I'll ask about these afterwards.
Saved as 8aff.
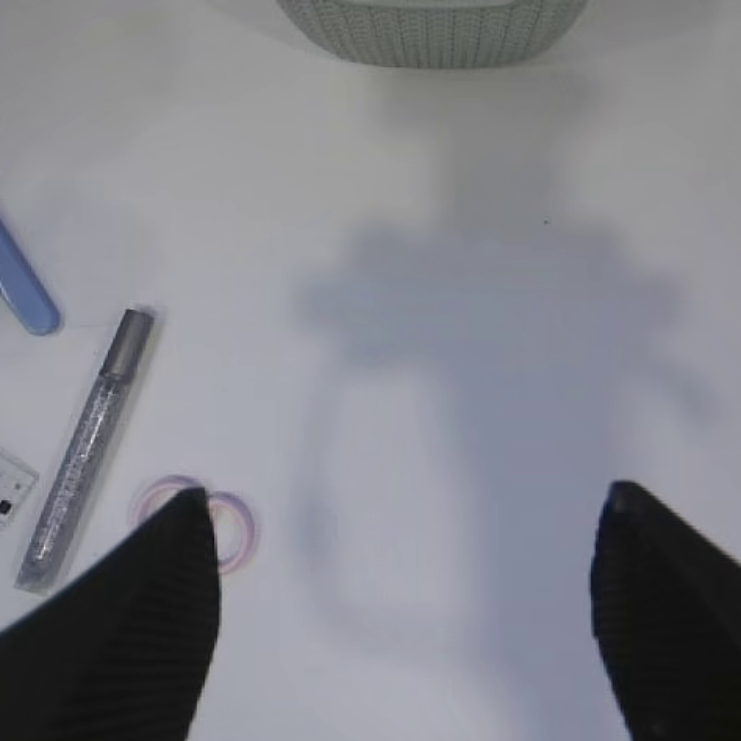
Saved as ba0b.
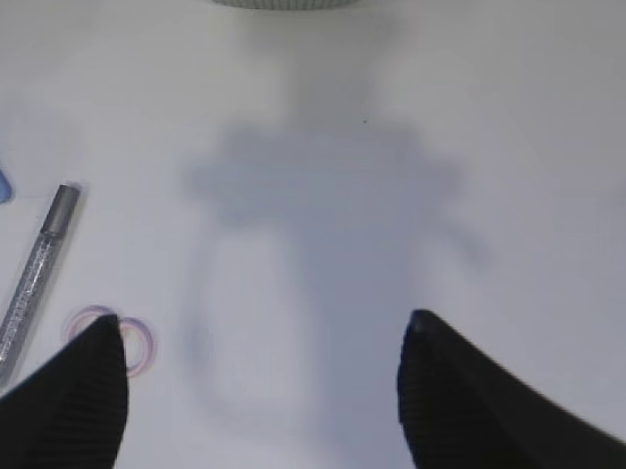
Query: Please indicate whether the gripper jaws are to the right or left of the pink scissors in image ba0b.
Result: Right
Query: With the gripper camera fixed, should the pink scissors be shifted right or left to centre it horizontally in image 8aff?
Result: Right
